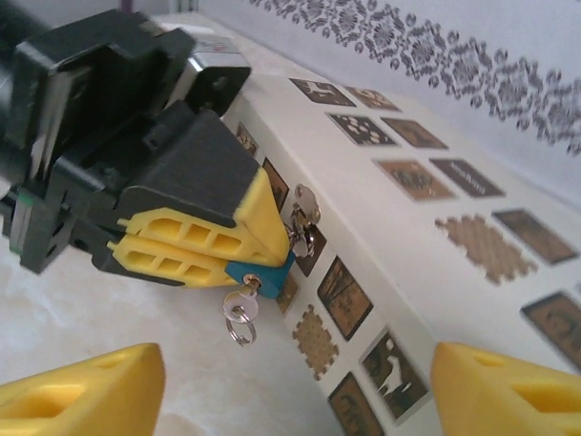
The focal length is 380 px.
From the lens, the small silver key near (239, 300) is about 14.7 centimetres away.
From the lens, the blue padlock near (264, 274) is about 15.4 centimetres away.
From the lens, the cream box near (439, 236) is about 16.7 centimetres away.
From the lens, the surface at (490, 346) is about 12.6 centimetres away.
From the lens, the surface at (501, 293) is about 14.8 centimetres away.
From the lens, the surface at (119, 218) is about 12.8 centimetres away.
